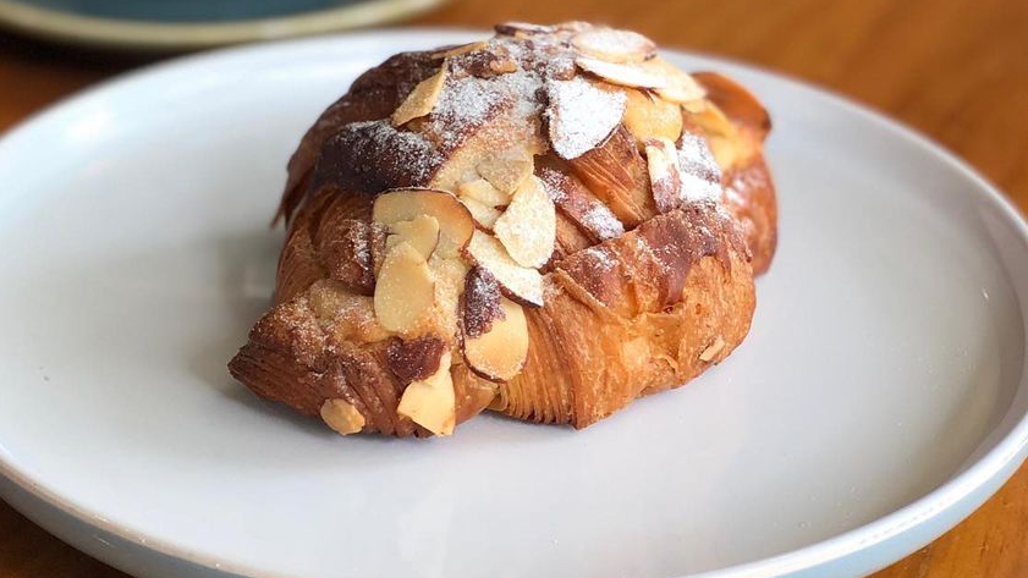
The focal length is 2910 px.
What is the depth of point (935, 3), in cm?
77.9
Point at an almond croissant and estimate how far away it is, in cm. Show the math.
Position in the image: (516, 236)
Opposite edges: (231, 363), (762, 149)
Apparent span = √((762 − 231)² + (363 − 149)²) = 573 px
Actual span ≈ 11.3 cm
Depth = focal length × actual span ÷ apparent span = 2910 × 11.3 ÷ 573 = 57.4 cm
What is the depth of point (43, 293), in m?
0.61
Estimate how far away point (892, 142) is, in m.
0.65
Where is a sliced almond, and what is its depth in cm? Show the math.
Position in the image: (528, 225)
Opposite edges: (527, 267), (531, 177)
Apparent span = √((531 − 527)² + (267 − 177)²) = 90 px
Actual span ≈ 1.8 cm
Depth = focal length × actual span ÷ apparent span = 2910 × 1.8 ÷ 90 = 58.2 cm
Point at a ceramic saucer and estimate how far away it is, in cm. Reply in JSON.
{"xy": [124, 7], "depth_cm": 76.0}
